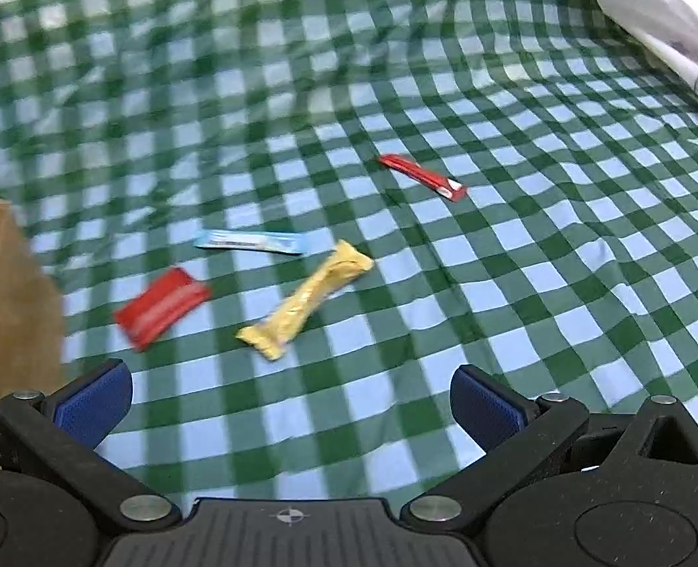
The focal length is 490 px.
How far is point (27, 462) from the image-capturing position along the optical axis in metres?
0.07

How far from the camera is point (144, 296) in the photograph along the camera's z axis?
1.320 ft

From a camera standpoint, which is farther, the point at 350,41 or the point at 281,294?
the point at 350,41

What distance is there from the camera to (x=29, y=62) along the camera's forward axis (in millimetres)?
482

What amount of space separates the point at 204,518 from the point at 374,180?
0.46 m

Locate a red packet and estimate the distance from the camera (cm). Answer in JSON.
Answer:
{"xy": [162, 308], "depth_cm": 39.1}

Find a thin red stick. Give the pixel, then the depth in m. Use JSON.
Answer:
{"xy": [422, 177], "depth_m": 0.483}

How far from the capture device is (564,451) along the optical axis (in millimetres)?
80

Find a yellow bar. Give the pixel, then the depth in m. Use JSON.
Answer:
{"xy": [307, 300], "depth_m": 0.370}

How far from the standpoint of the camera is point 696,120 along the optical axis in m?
0.54

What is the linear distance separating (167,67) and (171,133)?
0.267 feet

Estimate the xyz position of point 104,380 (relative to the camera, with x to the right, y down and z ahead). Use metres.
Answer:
(-0.059, 0.025, 0.108)

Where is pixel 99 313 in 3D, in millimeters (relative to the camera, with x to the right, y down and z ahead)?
(-220, 30, 398)

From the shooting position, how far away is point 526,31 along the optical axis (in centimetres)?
64.5

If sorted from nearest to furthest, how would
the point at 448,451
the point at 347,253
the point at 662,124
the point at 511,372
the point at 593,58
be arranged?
the point at 448,451 → the point at 511,372 → the point at 347,253 → the point at 662,124 → the point at 593,58

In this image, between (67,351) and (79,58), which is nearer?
(67,351)

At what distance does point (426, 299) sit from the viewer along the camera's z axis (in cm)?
38.3

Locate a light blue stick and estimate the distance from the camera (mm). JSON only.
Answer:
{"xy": [249, 241], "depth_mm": 441}

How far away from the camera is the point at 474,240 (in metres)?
0.42

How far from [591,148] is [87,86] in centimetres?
59.8

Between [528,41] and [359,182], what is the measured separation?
1.328 feet
